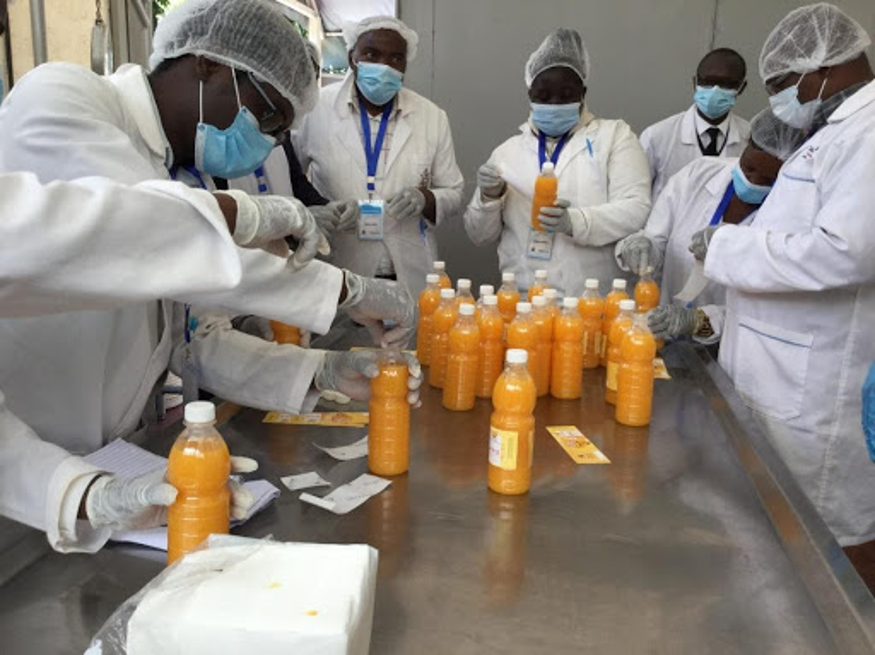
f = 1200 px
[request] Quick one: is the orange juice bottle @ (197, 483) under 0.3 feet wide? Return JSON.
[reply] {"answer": true}
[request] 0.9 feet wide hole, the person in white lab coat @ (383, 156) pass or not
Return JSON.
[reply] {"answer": false}
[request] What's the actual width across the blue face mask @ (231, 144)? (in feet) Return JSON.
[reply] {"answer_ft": 0.6}
